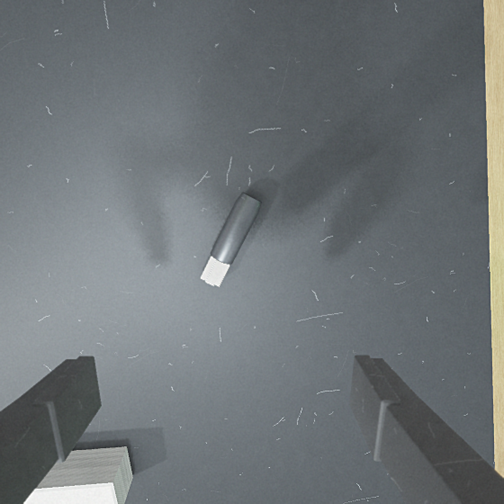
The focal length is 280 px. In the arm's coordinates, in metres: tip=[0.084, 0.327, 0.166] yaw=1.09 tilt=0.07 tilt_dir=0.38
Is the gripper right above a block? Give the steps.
Block: pixel (86, 479)
Where the gripper would land: (229, 288)
Gap right in the picture ≈ -0.093 m
Gap up in the picture ≈ -0.122 m
Picture right, in the arm's axes = (cos(yaw), sin(yaw)) = (cos(1.09), sin(1.09)) = (0.462, 0.887)
Picture up, in the arm's axes = (-sin(yaw), cos(yaw)) = (-0.887, 0.462)
Move = gap right · picture right + gap up · picture up = -0.093 · (0.462, 0.887) + (-0.122) · (-0.887, 0.462) = (0.065, -0.139) m
Goal = tip + move = (0.084, 0.327) + (0.065, -0.139) = (0.149, 0.188) m
Length of the move = √(0.065² + (-0.139)²) = 0.153 m
Lined up (within 0.02 m)? 0.153 ≥ 0.02, so no
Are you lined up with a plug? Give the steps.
Plug: pixel (231, 238)
Where the gripper would land: (229, 288)
Gap right in the picture ≈ 0.002 m
Gap up in the picture ≈ 0.035 m
Picture right, in the arm's axes = (cos(yaw), sin(yaw)) = (cos(1.09), sin(1.09)) = (0.462, 0.887)
Picture up, in the arm's axes = (-sin(yaw), cos(yaw)) = (-0.887, 0.462)
Move = gap right · picture right + gap up · picture up = 0.002 · (0.462, 0.887) + 0.035 · (-0.887, 0.462) = (-0.030, 0.018) m
Goal = tip + move = (0.084, 0.327) + (-0.030, 0.018) = (0.054, 0.345) m
Length of the move = √((-0.030)² + 0.018²) = 0.035 m
Lined up (within 0.02 m)? 0.035 ≥ 0.02, so no
